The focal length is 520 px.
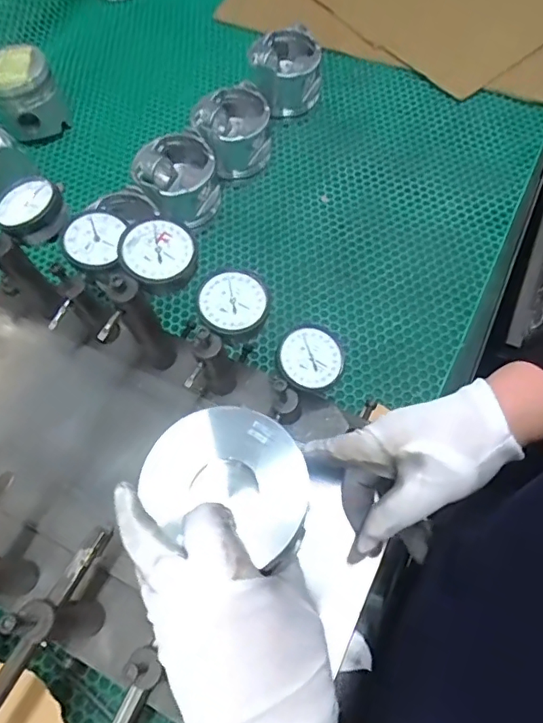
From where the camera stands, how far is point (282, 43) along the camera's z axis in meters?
0.808

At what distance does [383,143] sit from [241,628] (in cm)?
74.9

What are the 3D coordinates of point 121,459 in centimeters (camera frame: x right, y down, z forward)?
(-12.3, 8.0, 42.3)

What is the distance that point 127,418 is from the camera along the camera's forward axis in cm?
43.7

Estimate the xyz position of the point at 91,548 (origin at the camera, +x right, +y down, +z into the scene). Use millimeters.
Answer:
(-112, 116, 322)

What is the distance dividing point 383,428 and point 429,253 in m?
0.408

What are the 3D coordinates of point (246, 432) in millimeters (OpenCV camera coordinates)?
(-15, 44, 318)

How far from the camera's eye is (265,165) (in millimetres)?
767

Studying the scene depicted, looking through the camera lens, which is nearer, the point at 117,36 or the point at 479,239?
the point at 479,239

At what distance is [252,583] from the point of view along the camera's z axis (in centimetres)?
26.6

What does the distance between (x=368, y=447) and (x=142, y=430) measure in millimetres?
195

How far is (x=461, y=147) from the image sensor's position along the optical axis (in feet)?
2.668

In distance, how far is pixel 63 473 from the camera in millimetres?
417

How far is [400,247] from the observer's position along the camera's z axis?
0.686 m

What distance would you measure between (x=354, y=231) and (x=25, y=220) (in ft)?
1.398

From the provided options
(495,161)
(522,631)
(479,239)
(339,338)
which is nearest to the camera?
(522,631)

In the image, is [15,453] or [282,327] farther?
[282,327]

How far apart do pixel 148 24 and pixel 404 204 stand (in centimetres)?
65.8

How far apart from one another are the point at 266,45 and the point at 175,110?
0.574 ft

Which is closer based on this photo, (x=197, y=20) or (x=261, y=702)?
(x=261, y=702)

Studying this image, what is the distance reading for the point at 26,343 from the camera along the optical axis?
1.548ft

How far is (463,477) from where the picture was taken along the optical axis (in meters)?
0.307

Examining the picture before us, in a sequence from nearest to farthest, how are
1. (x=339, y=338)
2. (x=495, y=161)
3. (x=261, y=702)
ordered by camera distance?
(x=261, y=702) → (x=339, y=338) → (x=495, y=161)
